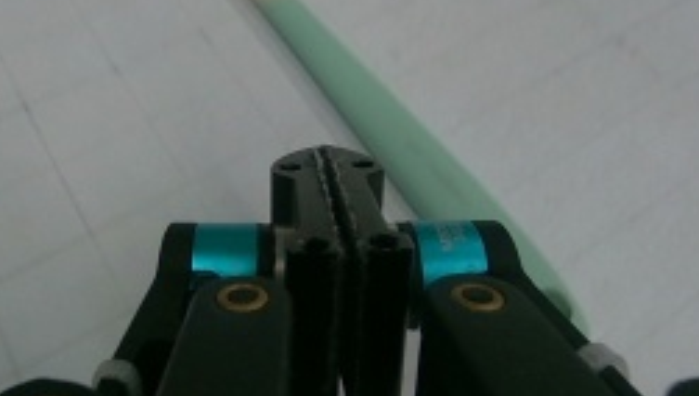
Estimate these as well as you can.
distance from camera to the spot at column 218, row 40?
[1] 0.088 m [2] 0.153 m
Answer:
2
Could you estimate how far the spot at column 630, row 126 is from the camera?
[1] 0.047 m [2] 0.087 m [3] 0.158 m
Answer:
3
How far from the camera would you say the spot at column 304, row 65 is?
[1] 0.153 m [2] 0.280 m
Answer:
1
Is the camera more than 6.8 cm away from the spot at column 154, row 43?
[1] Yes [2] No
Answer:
1
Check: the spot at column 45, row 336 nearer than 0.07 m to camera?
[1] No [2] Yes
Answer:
1
